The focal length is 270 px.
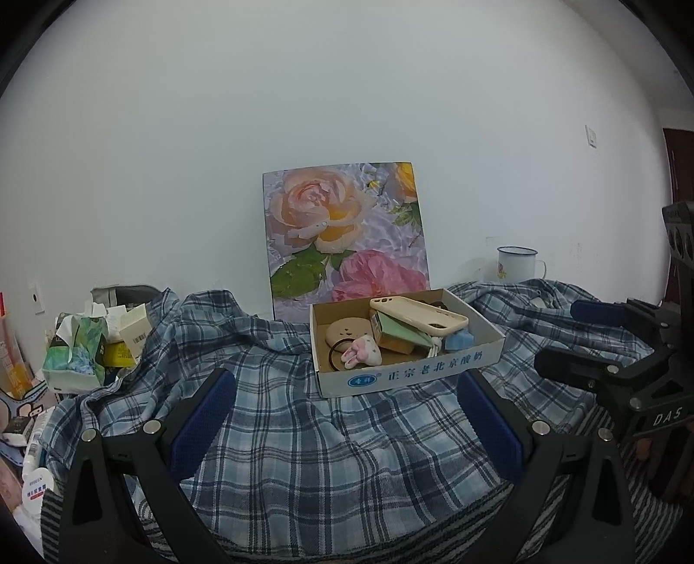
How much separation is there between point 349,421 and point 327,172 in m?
0.43

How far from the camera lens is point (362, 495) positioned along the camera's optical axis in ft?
0.52

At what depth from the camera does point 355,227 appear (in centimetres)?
48.0

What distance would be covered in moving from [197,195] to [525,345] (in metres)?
0.65

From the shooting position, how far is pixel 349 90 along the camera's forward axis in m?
0.46

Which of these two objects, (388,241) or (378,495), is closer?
(378,495)

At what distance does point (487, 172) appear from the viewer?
1.881 feet

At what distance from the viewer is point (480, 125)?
53.5 centimetres

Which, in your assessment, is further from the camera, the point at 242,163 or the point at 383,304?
the point at 242,163

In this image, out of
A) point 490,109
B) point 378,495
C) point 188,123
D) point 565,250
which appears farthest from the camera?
point 565,250

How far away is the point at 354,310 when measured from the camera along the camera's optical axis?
1.449ft

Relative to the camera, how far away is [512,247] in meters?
0.58

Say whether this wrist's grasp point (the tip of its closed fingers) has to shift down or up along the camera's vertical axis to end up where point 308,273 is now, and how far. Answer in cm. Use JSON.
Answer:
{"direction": "up", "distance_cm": 6.9}

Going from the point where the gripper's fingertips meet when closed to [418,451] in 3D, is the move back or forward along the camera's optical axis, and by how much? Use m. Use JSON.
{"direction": "forward", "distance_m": 0.063}

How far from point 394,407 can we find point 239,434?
16.5cm

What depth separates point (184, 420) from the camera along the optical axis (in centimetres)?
6.6

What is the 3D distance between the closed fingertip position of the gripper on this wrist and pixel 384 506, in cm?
12.6

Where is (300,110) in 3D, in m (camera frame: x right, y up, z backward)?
(-0.097, 0.383, -0.458)

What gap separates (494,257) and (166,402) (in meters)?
0.77

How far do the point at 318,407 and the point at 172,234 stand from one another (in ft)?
1.55

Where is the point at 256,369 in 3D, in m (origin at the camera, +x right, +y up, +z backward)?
(-0.120, -0.101, -0.328)

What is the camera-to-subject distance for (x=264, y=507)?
0.476 ft

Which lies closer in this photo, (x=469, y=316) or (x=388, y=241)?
(x=469, y=316)

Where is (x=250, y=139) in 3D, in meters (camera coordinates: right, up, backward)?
(-0.199, 0.316, -0.456)

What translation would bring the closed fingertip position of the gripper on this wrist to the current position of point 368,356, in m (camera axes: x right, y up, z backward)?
(0.027, -0.044, -0.191)

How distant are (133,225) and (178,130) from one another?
234mm

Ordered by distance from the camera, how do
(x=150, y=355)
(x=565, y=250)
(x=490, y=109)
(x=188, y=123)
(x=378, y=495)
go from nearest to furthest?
1. (x=378, y=495)
2. (x=150, y=355)
3. (x=188, y=123)
4. (x=490, y=109)
5. (x=565, y=250)
